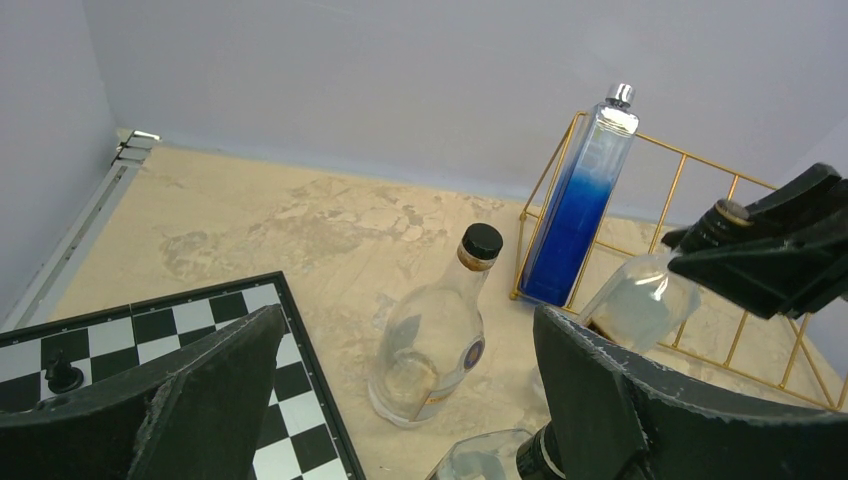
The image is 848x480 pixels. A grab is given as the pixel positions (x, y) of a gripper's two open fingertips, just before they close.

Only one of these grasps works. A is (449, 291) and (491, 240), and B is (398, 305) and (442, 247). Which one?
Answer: A

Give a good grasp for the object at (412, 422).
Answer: [[433, 259], [503, 286]]

